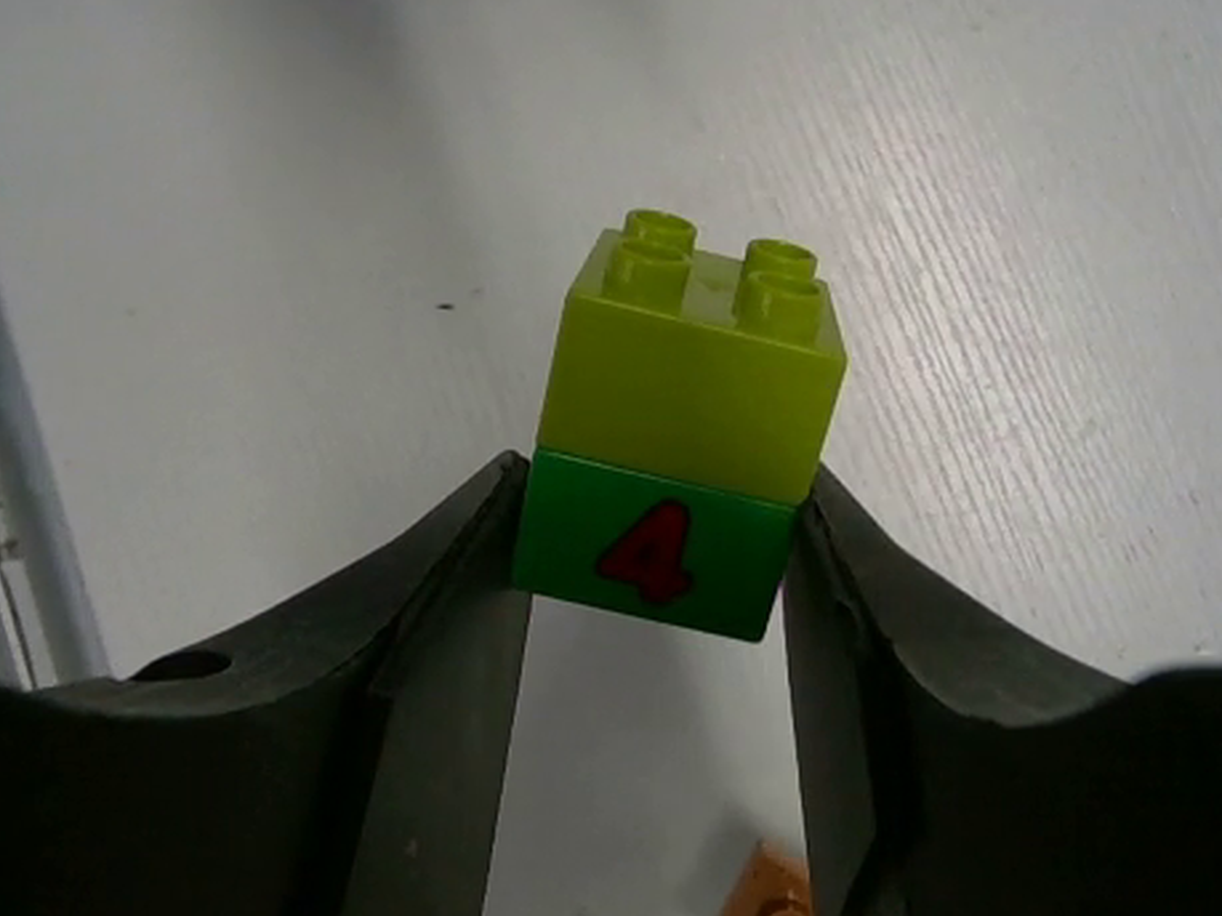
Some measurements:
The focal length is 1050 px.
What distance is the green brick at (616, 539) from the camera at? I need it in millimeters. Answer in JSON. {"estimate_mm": 122}
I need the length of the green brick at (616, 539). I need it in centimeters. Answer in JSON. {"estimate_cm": 3.1}
